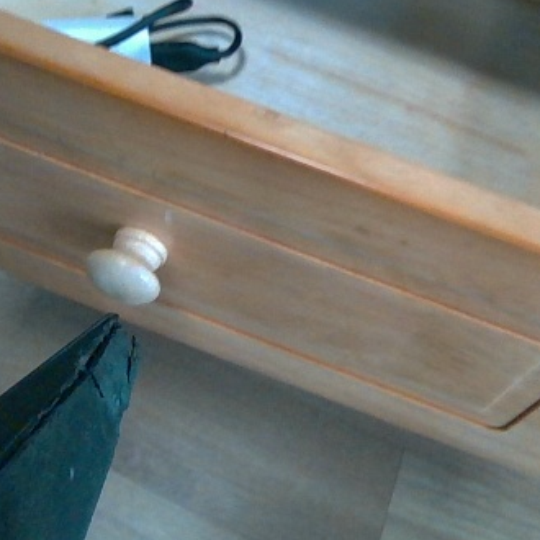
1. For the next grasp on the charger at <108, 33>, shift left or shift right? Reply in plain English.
The lateral correction needed for the charger at <108, 33> is to the left.
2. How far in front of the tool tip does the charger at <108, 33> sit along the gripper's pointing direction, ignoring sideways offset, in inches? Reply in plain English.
Moving straight along its axis, the tool tip reaches the level of the charger at <108, 33> after 8.5 in.
